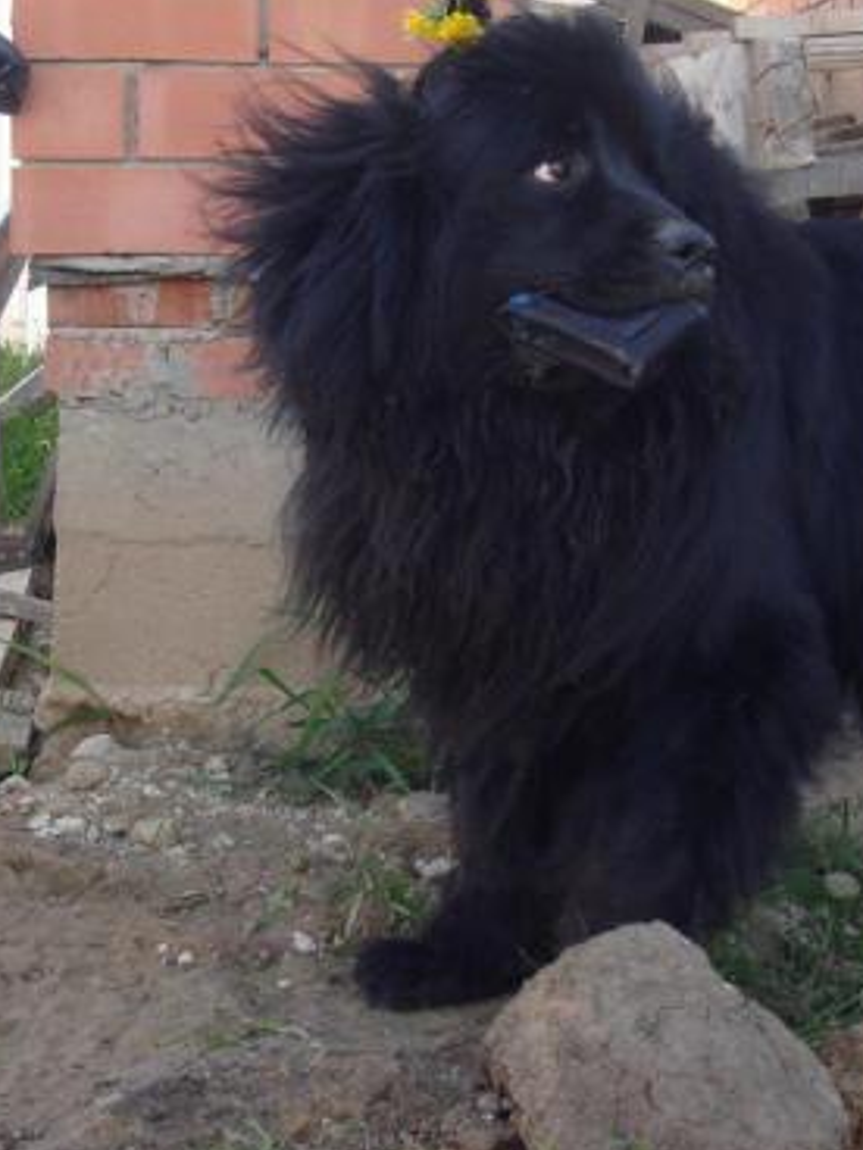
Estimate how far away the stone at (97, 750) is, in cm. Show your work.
Endpoints: (70, 750), (125, 752)
True size ~ 10.3 cm
Size in pixels = sqrt((125 - 70)**2 + (752 - 750)**2) = 55 px
Focal length ~ 1840 px
Distance from the camera = focal length * true size / size in pixels = 1840 * 10.3 / 55 = 344.6 cm
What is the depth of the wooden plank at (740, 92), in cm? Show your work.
Endpoints: (648, 59), (806, 59)
True size ~ 29.3 cm
Size in pixels = 806 - 648 = 158 px
Distance from the camera = focal length * true size / size in pixels = 1840 * 29.3 / 158 = 341.2 cm
